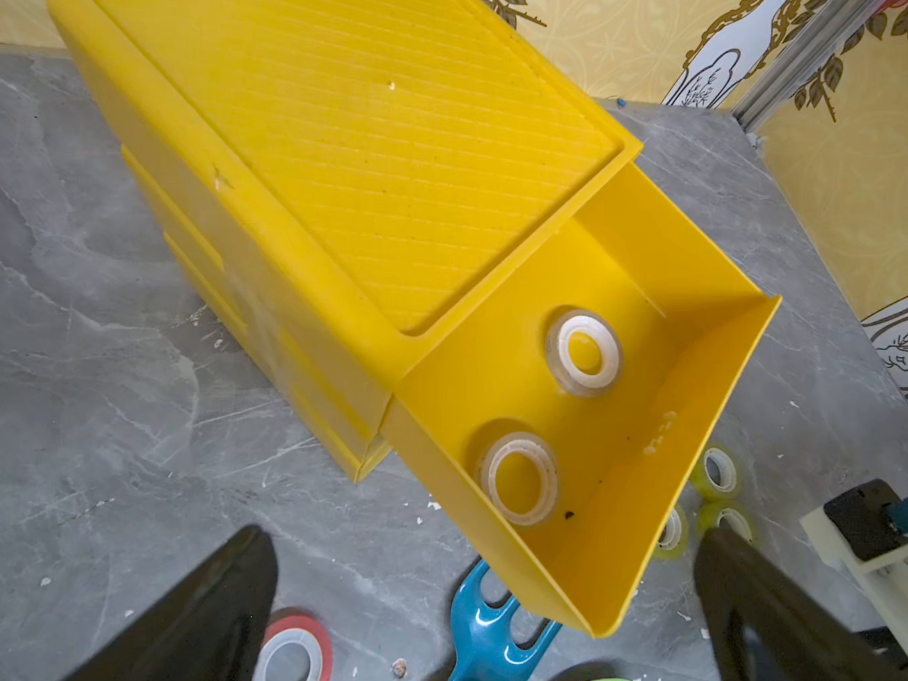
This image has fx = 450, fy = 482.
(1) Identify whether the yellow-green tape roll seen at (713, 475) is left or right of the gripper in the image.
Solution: right
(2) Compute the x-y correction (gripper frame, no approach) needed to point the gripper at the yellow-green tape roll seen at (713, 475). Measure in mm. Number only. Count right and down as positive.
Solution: (223, 245)
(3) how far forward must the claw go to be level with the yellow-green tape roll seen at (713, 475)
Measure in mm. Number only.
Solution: 246
